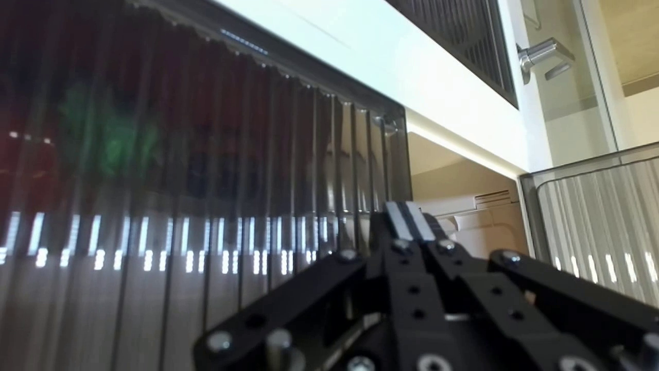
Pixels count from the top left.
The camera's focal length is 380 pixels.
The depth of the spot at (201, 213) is 0.13 m.
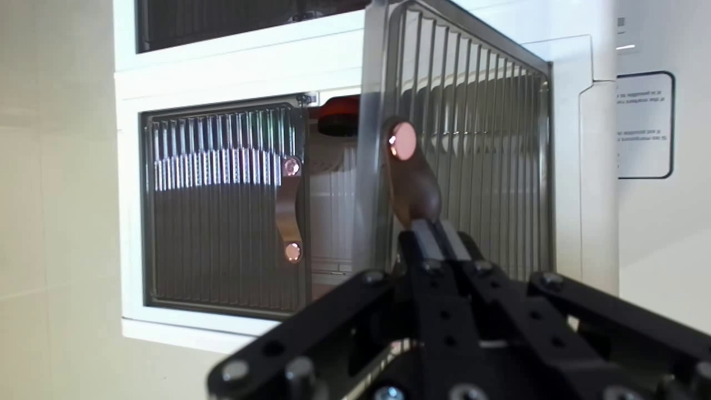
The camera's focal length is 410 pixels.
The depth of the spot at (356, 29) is 0.32 m.
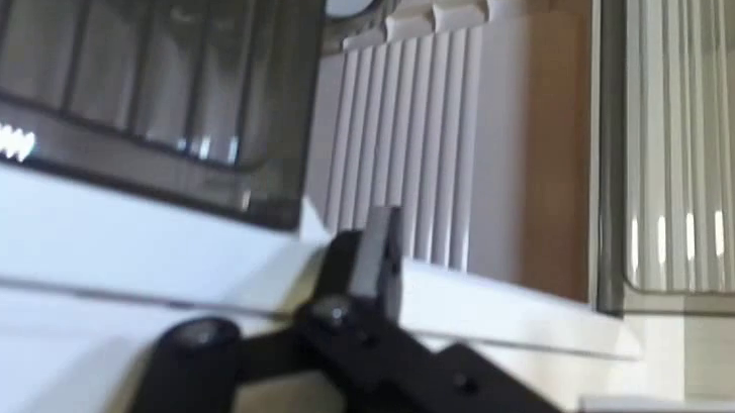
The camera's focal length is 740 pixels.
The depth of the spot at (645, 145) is 0.32 m.
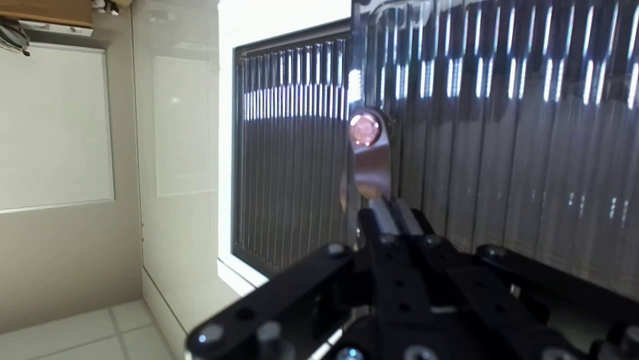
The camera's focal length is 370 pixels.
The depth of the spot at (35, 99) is 2.13 m.
